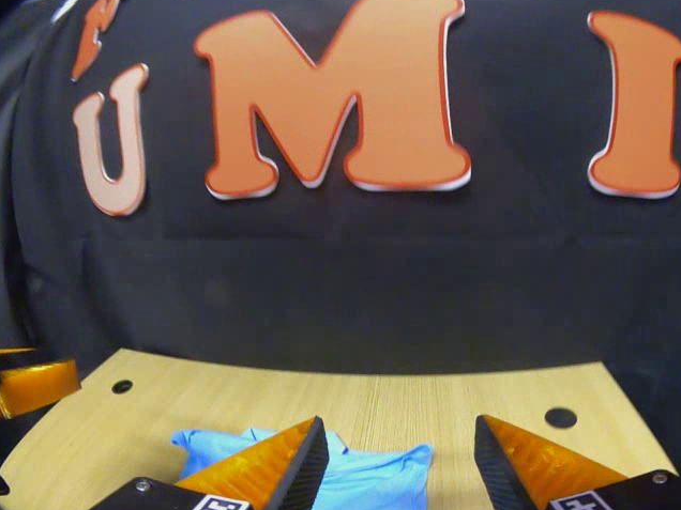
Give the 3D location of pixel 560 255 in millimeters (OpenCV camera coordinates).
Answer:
(240, -3, 321)

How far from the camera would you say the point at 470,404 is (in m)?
0.381

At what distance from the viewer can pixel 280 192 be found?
36.9cm

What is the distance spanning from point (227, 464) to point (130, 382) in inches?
21.68

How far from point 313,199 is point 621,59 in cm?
40.0

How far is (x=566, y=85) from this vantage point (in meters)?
0.256

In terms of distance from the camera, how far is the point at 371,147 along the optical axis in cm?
32.8

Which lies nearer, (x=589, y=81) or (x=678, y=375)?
(x=589, y=81)

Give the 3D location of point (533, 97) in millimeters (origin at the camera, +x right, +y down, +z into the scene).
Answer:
(185, -185, 271)

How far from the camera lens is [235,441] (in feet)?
1.141

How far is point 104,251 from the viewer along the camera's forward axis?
480 millimetres

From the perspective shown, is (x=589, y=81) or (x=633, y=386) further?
(x=633, y=386)

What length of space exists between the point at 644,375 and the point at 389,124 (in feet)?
1.812

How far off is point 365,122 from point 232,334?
0.363 meters

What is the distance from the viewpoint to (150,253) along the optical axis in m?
0.449

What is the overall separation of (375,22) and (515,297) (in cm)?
38.3

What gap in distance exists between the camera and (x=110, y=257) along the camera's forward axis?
0.480 metres

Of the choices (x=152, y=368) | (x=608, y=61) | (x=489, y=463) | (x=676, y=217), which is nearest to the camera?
(x=489, y=463)

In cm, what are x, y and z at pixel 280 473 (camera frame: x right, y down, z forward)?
(-2.3, 8.0, 9.1)

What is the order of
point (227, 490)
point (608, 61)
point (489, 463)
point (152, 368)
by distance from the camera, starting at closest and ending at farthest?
point (227, 490) < point (489, 463) < point (608, 61) < point (152, 368)

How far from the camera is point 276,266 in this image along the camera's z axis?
0.406m

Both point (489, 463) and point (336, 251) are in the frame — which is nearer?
point (489, 463)

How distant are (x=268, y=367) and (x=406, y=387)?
207 mm
